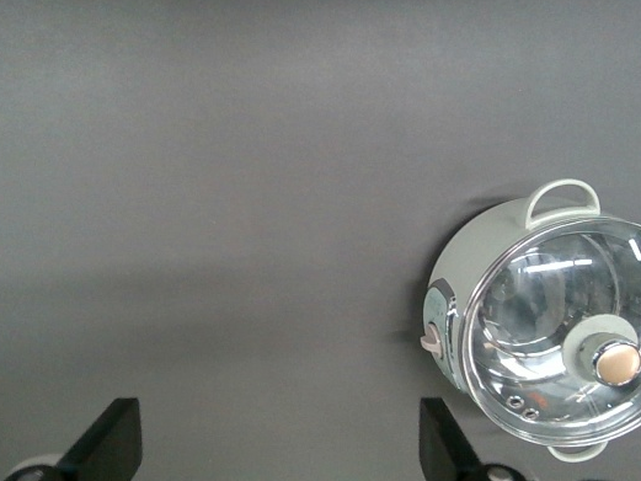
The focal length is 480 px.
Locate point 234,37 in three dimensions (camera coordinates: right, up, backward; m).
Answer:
(-0.093, 0.220, -0.513)

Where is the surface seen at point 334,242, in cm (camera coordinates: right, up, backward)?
(1.6, -0.3, -57.3)

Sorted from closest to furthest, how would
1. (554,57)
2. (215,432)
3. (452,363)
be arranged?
(452,363)
(554,57)
(215,432)

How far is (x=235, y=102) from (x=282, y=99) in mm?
52

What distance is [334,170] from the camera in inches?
21.77

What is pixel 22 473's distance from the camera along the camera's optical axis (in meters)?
0.10

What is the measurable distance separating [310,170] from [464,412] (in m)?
0.38

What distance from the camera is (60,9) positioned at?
496 millimetres

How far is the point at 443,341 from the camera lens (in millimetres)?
494

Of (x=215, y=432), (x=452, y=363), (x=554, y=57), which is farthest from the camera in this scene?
(x=215, y=432)

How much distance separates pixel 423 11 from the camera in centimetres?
52.0

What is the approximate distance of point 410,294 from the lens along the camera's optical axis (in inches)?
23.42

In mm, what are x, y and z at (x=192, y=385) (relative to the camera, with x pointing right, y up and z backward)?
(-166, -188, -606)

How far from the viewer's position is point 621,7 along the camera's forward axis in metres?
0.53

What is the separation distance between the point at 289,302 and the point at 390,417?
213 millimetres

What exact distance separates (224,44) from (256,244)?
0.23m

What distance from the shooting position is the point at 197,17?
1.661ft

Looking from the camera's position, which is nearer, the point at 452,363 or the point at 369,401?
the point at 452,363

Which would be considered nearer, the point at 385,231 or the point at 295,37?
the point at 295,37

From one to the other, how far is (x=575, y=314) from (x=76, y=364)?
0.61 metres

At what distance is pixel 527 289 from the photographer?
56.3 centimetres

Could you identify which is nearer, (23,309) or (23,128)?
(23,128)

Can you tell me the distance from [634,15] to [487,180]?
23.2 centimetres
